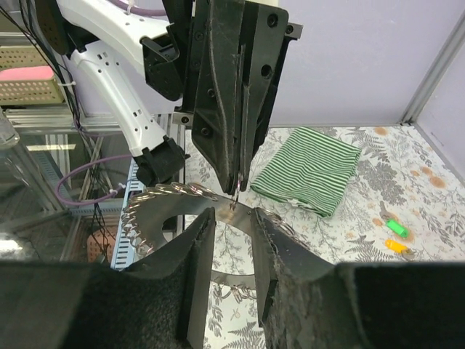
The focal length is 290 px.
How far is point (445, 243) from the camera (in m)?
0.598
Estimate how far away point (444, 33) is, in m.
0.738
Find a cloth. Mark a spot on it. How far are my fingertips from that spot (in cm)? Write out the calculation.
Where the fingertips would meet: at (233, 213), depth ≈ 14.9 cm
Cloth: at (307, 174), depth ≈ 69.4 cm
Forward = object depth - fingertip depth = 69.4 - 14.9 = 54.5 cm
Right of the fingertips ≈ 17.8 cm
Down from the fingertips ≈ -2.6 cm
Total distance = sqrt(forward^2 + right^2 + down^2) = sqrt(54.5^2 + 17.8^2 + (-2.6)^2) = 57.4 cm
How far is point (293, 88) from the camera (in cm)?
81.7
